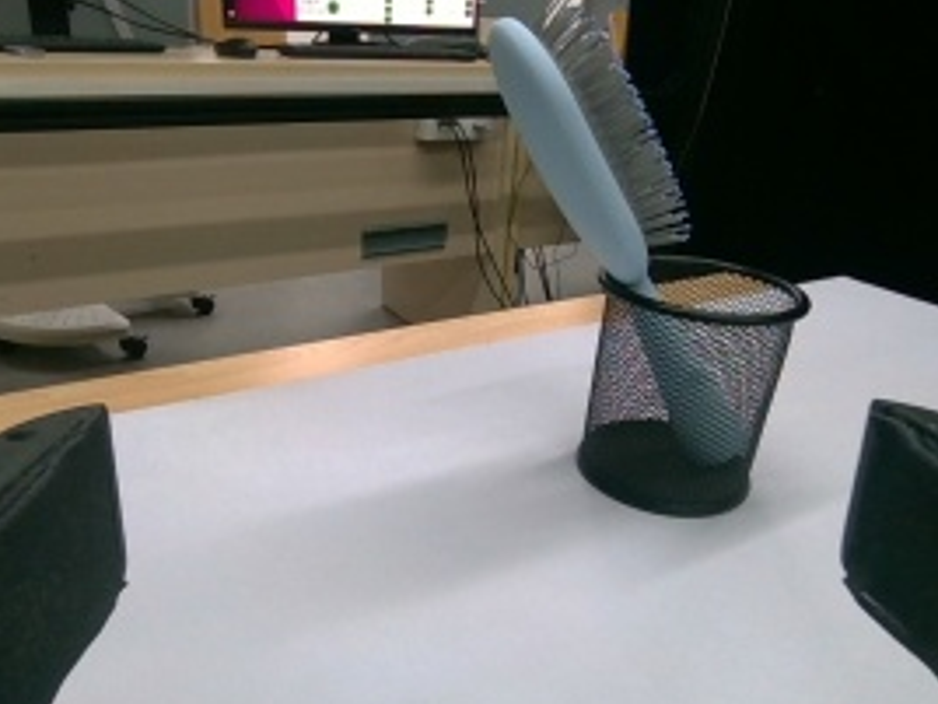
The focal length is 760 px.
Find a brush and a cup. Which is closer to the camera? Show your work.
Brush: pixel (575, 110), depth ≈ 27.3 cm
Cup: pixel (694, 341), depth ≈ 31.1 cm
Depths: 27.3 < 31.1
Closer: brush
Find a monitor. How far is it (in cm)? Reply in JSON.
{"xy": [344, 1], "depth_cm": 172.9}
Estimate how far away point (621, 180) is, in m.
0.29
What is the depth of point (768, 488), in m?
0.37
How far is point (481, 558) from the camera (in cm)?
31.5
